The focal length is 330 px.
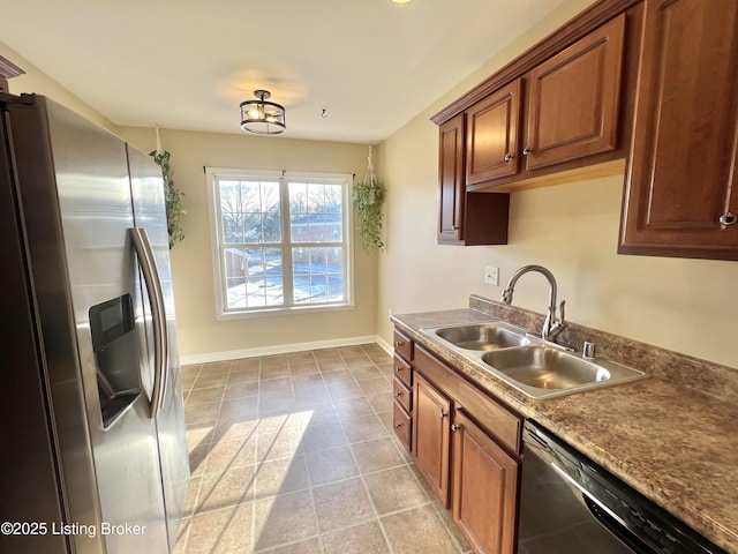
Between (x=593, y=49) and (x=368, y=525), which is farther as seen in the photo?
(x=368, y=525)

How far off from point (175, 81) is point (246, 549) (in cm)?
299

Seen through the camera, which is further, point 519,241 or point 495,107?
point 519,241

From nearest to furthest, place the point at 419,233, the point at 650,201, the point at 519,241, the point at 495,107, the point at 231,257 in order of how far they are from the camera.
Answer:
the point at 650,201 → the point at 495,107 → the point at 519,241 → the point at 419,233 → the point at 231,257

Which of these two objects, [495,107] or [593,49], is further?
[495,107]

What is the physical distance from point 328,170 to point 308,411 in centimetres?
273

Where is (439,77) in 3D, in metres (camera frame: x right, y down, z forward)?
(0.52, -1.45, 2.42)

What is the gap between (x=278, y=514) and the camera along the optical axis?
1804mm

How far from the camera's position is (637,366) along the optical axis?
1.36 meters

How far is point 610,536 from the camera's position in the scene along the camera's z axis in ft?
2.72

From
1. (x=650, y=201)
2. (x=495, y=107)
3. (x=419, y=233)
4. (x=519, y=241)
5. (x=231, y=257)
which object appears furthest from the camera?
(x=231, y=257)

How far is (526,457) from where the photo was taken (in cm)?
111

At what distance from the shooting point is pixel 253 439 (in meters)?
2.46

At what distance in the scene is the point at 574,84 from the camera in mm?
1247

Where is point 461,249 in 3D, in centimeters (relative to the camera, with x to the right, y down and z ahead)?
(71, -21, 254)

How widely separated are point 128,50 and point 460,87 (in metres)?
2.21

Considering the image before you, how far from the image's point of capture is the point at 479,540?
1.41 metres

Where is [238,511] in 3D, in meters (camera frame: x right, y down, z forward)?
(-0.72, 1.29, 1.82)

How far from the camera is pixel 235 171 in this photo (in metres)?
3.74

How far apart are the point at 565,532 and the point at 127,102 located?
3.92m

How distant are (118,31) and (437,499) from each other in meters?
3.20

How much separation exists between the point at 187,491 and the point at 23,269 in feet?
5.52

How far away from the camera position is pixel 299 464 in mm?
2186
